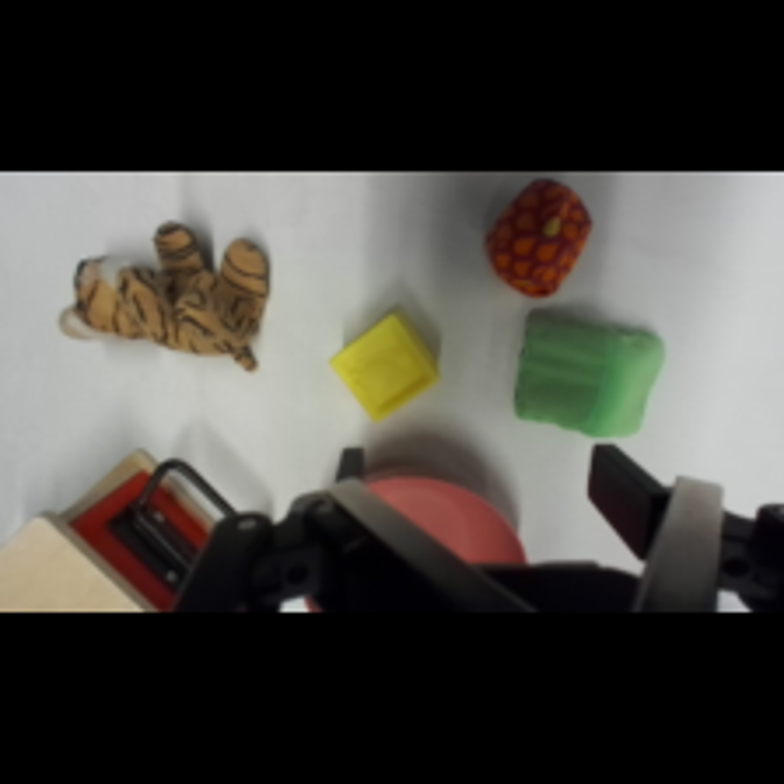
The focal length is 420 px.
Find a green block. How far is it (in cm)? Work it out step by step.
Pixel: (593, 379)
Opposite edges: (578, 429), (598, 326)
Span in pixels = √((598 - 578)² + (429 - 326)²) = 105 px
True span ≈ 7.2 cm
Distance = focal length · true span / span in pixels = 420 · 7.2 / 105 = 28.8 cm
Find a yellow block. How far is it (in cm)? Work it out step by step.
Pixel: (390, 362)
Opposite edges: (356, 392), (422, 340)
Span in pixels = √((422 - 356)² + (392 - 340)²) = 84 px
True span ≈ 5.8 cm
Distance = focal length · true span / span in pixels = 420 · 5.8 / 84 = 29.0 cm
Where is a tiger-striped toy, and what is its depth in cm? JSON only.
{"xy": [176, 306], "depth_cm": 25.5}
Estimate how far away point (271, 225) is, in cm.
31.7
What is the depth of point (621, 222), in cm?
29.9
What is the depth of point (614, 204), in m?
0.30
